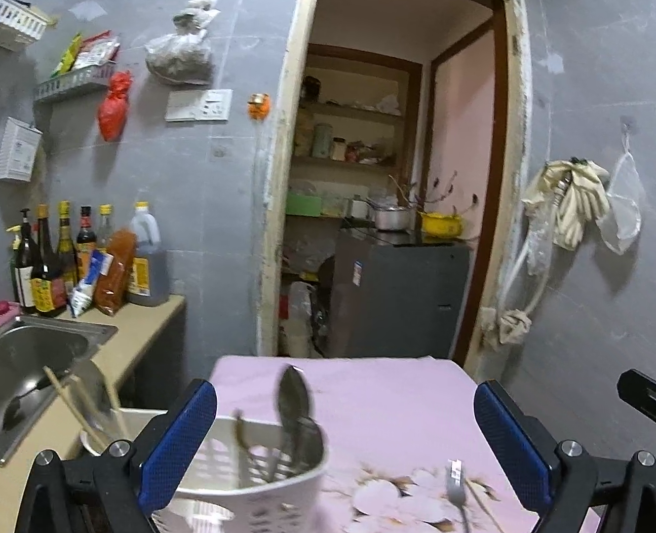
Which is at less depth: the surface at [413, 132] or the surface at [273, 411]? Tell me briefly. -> the surface at [273, 411]
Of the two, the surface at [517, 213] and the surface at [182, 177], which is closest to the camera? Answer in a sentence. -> The surface at [182, 177] is nearer.
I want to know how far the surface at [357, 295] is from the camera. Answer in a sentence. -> The surface at [357, 295] sits about 131.1 centimetres away.
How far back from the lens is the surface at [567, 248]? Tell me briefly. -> Maybe 69.9 centimetres.
